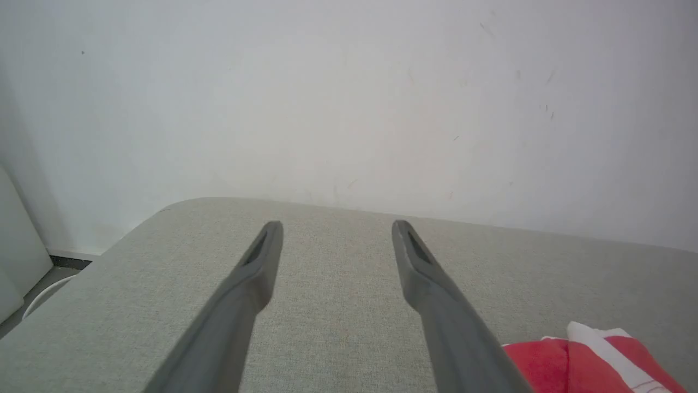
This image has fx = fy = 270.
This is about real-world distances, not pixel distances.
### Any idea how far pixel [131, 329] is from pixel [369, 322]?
about 21.0 cm

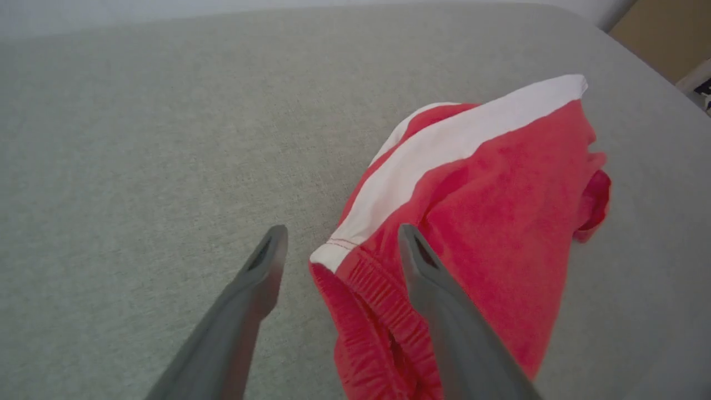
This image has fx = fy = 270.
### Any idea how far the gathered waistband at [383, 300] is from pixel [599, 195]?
about 19.9 cm

